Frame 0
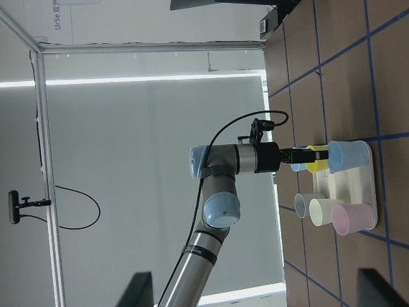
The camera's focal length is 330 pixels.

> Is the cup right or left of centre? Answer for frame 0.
right
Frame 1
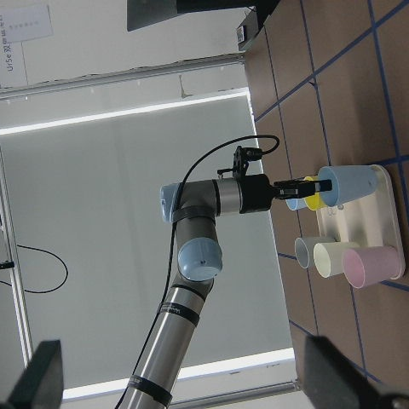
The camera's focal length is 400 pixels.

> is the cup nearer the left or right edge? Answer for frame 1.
right
